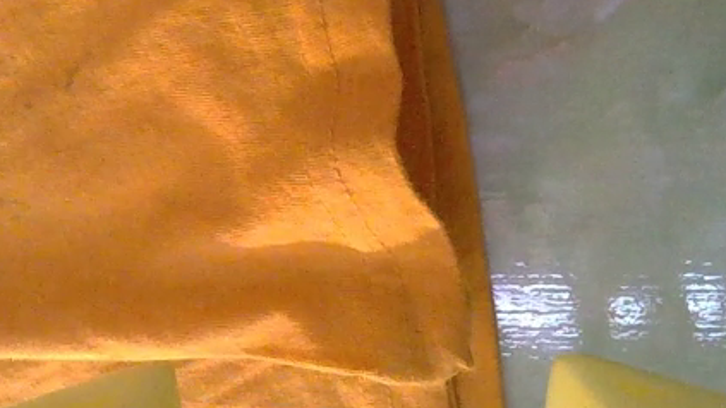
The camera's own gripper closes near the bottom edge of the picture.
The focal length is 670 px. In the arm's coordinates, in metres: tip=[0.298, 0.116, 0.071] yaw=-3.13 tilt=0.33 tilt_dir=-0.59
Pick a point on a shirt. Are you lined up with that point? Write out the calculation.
Shirt: at (55, 146)
Going straight down, the gripper lands at: (419, 261)
Gap right in the image ≈ -0.089 m
Gap up in the image ≈ 0.017 m
Image right, in the arm's axes = (cos(yaw), sin(yaw)) = (cos(-3.13), sin(-3.13)) = (-1.000, -0.012)
Image up, in the arm's axes = (-sin(yaw), cos(yaw)) = (0.012, -1.000)
Move = gap right × image right + gap up × image up = -0.089 × (-1.000, -0.012) + 0.017 × (0.012, -1.000) = (0.089, -0.016) m
Goal = tip + move = (0.298, 0.116) + (0.089, -0.016) = (0.387, 0.100) m
Distance to move = √(0.089² + (-0.016)²) = 0.090 m
Lined up (within 0.02 m)? 0.090 ≥ 0.02, so no
